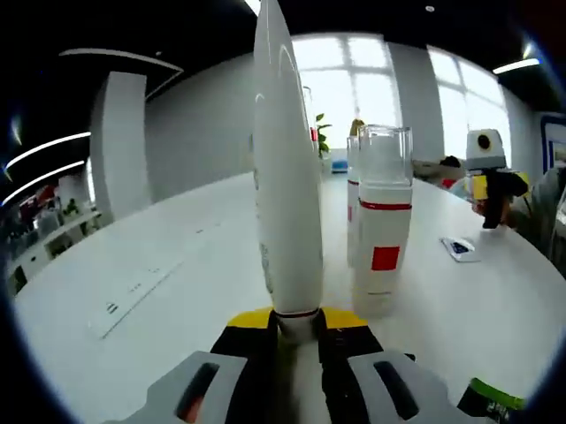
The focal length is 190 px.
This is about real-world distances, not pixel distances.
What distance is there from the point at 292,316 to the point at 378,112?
8.159 ft

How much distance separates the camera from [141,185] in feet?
6.001

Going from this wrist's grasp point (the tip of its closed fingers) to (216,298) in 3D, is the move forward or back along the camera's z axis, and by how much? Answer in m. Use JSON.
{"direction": "forward", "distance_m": 0.025}

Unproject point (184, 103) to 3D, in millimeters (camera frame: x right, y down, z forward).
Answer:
(-1706, -1883, 2142)

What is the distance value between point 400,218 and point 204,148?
2835mm

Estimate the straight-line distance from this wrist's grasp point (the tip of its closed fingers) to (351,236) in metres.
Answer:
0.084

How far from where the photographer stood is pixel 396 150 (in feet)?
0.263

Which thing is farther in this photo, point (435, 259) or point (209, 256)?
point (209, 256)

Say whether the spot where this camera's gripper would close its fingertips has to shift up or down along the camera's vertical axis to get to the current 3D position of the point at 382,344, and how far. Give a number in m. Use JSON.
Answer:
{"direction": "down", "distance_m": 0.028}

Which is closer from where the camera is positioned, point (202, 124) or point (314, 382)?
point (314, 382)

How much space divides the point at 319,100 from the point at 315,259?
2.430 metres

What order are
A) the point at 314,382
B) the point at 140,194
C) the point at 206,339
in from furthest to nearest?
the point at 140,194
the point at 206,339
the point at 314,382

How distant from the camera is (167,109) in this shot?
220.6cm

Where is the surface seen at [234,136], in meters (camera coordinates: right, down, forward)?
(-0.770, -1.157, 2.229)

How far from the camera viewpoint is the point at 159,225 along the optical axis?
1.255ft

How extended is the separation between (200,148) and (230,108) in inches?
29.19

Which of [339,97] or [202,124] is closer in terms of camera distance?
[339,97]

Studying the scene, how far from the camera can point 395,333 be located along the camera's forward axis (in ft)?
0.318

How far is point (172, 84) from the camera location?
203.2cm

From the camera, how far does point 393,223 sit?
0.289ft

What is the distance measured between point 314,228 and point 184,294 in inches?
5.96

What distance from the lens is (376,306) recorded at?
4.42 inches

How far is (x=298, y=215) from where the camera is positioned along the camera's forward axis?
0.255ft

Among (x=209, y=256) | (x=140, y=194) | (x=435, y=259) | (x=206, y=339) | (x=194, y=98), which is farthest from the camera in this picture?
(x=194, y=98)

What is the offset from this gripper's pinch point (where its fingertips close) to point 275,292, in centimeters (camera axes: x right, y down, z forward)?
(-0.6, -1.5, -3.5)

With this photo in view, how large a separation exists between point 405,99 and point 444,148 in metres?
0.817

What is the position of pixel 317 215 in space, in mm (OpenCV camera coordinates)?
(11, -3, 83)
